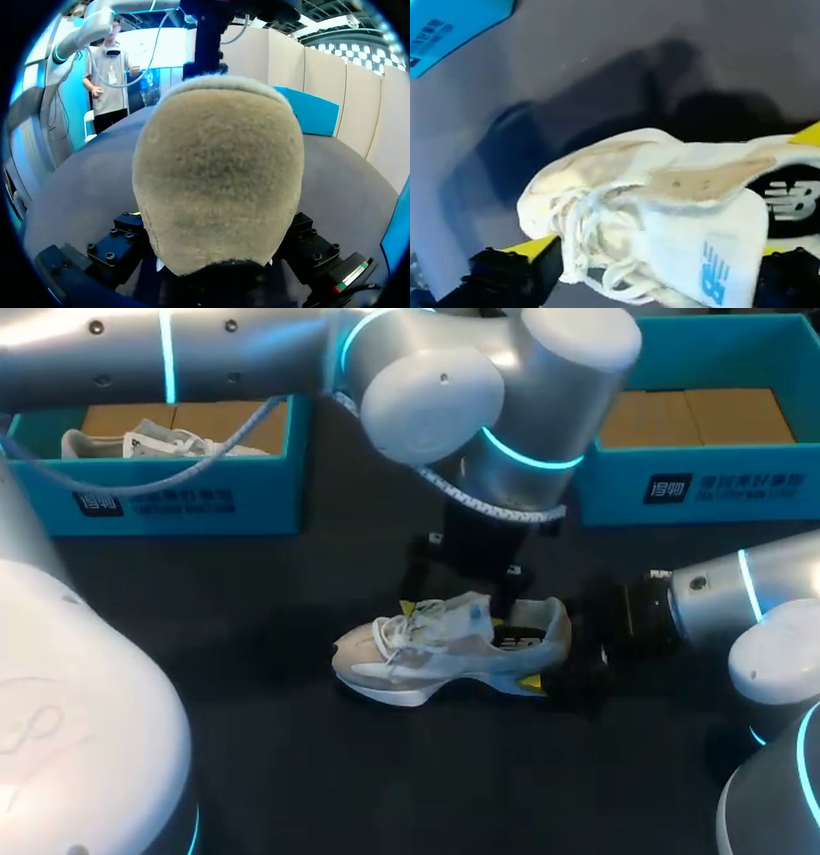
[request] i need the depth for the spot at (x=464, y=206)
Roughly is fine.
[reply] 0.33 meters
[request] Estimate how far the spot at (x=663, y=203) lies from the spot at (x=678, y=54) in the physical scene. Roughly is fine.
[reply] 0.15 meters
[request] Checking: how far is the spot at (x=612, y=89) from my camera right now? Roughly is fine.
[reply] 0.22 meters
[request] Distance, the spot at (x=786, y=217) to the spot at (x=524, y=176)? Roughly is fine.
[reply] 0.27 meters
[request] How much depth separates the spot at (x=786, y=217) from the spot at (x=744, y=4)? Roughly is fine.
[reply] 0.03 meters
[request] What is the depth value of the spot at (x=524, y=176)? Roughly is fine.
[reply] 0.27 meters
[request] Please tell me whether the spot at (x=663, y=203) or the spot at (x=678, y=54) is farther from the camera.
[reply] the spot at (x=678, y=54)
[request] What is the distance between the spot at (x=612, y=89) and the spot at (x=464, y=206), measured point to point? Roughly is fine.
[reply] 0.31 meters
